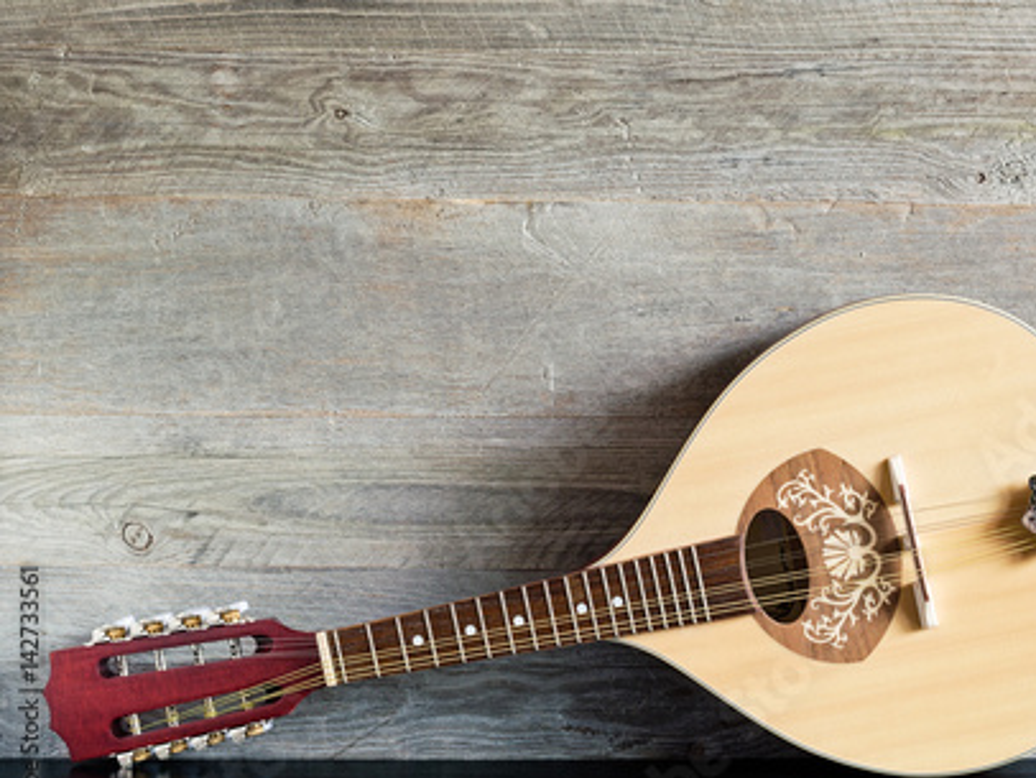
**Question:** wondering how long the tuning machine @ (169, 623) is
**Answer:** 3.5 inches

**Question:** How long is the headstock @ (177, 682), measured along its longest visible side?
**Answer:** 6.1 inches

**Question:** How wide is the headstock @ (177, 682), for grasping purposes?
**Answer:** 3.0 inches

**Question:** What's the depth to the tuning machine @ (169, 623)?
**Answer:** 37.5 inches

